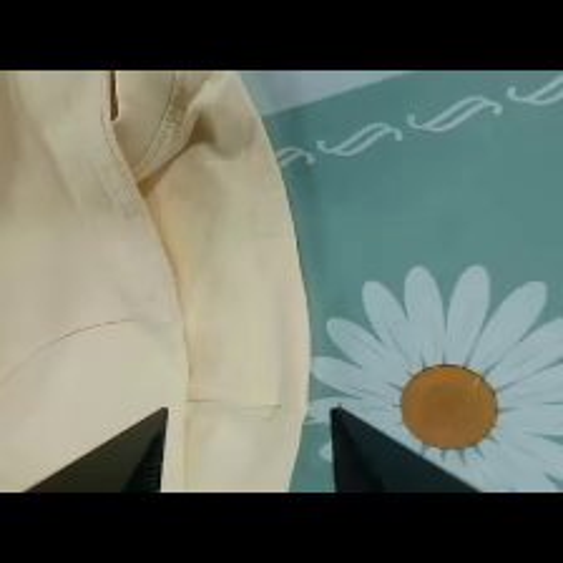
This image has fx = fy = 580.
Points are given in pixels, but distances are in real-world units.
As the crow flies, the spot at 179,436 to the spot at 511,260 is 6.6in.
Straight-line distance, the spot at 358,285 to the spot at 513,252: 2.3in.
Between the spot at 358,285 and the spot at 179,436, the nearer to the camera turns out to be the spot at 358,285.
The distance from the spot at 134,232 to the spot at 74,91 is 2.5in.
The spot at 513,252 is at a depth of 8.6in.
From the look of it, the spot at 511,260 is 8.6in from the camera.
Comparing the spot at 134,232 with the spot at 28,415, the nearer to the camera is the spot at 134,232.
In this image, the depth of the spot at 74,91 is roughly 9.7in.
